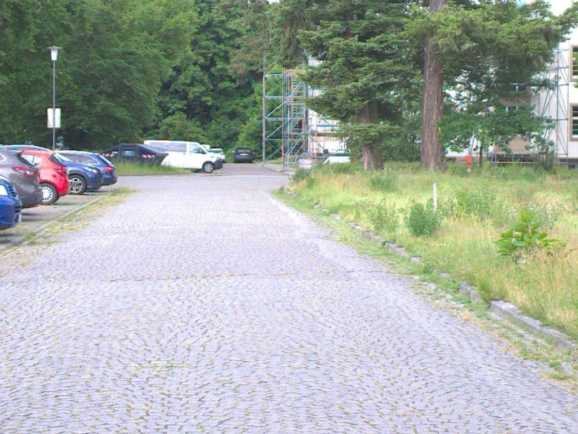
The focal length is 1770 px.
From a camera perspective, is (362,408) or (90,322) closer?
(362,408)

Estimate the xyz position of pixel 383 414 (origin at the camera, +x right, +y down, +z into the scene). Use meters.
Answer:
(0.55, 1.13, 10.23)

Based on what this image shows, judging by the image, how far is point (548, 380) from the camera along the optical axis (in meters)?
12.2

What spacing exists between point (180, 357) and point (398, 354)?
169 centimetres

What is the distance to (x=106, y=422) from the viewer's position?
970cm

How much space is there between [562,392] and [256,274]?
958cm

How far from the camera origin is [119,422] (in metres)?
9.69

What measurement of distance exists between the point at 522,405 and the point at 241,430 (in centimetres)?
210

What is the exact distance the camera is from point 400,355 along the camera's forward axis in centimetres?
1307

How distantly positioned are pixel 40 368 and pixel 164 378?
103cm

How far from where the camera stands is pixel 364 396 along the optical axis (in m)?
10.9

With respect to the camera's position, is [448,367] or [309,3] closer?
[448,367]

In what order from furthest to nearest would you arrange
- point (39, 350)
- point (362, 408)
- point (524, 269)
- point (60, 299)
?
point (524, 269) → point (60, 299) → point (39, 350) → point (362, 408)

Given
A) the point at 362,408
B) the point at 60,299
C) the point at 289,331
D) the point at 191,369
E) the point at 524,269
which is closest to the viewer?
the point at 362,408

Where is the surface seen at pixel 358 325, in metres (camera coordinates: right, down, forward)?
(0.59, 0.91, 15.01)

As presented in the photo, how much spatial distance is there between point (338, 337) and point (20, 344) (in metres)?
2.50

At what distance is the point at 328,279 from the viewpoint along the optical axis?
810 inches

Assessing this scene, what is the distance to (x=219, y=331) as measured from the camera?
1423cm

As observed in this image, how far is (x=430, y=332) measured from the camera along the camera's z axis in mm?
14844

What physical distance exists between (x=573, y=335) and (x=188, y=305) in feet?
13.0

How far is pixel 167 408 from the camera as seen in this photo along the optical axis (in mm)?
10207

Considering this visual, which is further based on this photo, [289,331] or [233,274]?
[233,274]

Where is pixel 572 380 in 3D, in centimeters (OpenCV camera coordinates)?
(195, 111, 1219)
